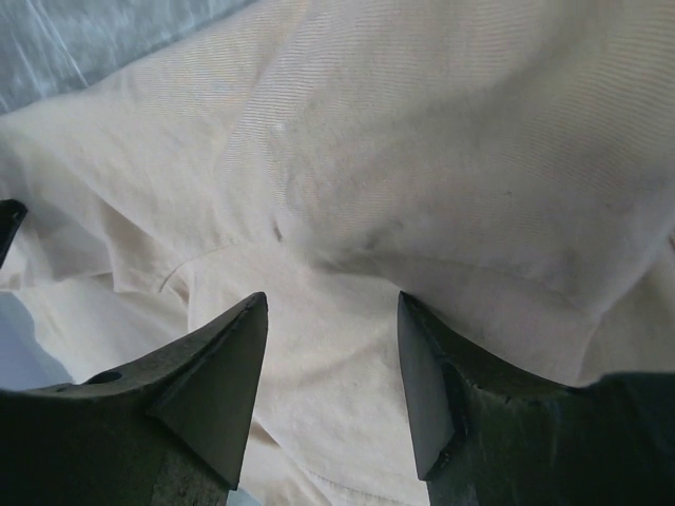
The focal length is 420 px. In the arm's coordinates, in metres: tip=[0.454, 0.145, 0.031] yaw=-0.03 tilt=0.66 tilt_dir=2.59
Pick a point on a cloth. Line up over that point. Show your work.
Cloth: pixel (329, 157)
Spot straight below the gripper: (352, 283)
Offset right in the picture: about -0.008 m
Offset up in the picture: about 0.049 m
Picture right, in the arm's axes = (cos(yaw), sin(yaw)) = (cos(-0.03), sin(-0.03)) = (1.000, -0.030)
Picture up, in the arm's axes = (-sin(yaw), cos(yaw)) = (0.030, 1.000)
Move = offset right * picture right + offset up * picture up = -0.008 * (1.000, -0.030) + 0.049 * (0.030, 1.000) = (-0.007, 0.049) m
Goal = tip + move = (0.454, 0.145) + (-0.007, 0.049) = (0.447, 0.194) m
Distance to move = sqrt((-0.007)^2 + 0.049^2) = 0.049 m
Lined up to begin with (within 0.02 m)? 0.049 >= 0.02, so no
